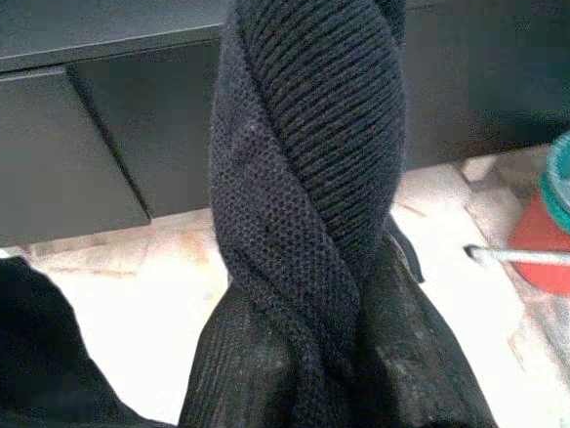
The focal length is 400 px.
Operator: distance camera the black garment at 302,228
Answer in cm. Round it.
Robot: 6 cm from the camera.
Operator: The spot at 305,213 — depth in cm? Round it.
Robot: It's 6 cm away.
Operator: Need depth of the spot at 342,216 from the camera. Answer in cm. Round it.
Robot: Around 6 cm.
Operator: how about the spot at 141,359, is it farther than 34 cm from the camera
Answer yes or no.
Robot: Yes.
Operator: Less than 200 cm from the camera: is that where the spot at 510,310 is? Answer yes or no.
Robot: Yes.
